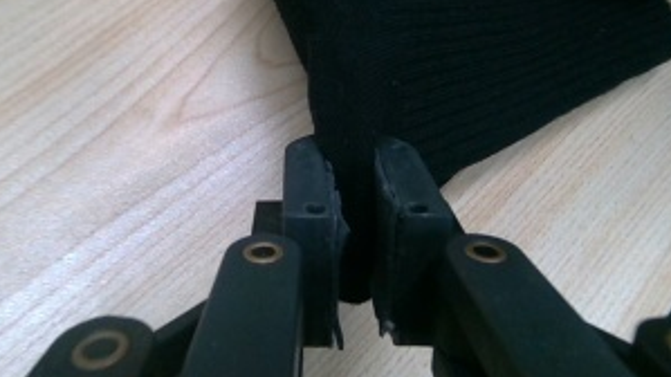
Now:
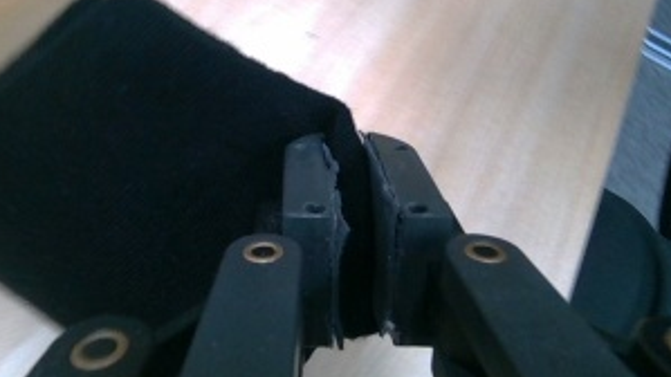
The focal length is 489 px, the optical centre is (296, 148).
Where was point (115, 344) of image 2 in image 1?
on the gripper
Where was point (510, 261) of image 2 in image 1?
on the gripper
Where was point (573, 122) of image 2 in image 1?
out of view
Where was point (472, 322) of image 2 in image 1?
on the gripper
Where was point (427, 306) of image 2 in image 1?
on the gripper
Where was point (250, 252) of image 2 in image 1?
on the gripper
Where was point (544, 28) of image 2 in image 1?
out of view
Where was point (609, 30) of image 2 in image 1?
out of view
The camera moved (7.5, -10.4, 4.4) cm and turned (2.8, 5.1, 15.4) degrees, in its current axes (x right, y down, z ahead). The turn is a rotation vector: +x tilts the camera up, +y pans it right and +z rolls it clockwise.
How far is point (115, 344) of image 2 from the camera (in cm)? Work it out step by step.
Same point in image 1: it moves with the camera, so can't triangulate
Estimated depth ≈ 5.8 cm
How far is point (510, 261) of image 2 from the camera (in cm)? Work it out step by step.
Same point in image 1: it moves with the camera, so can't triangulate
Estimated depth ≈ 6.7 cm
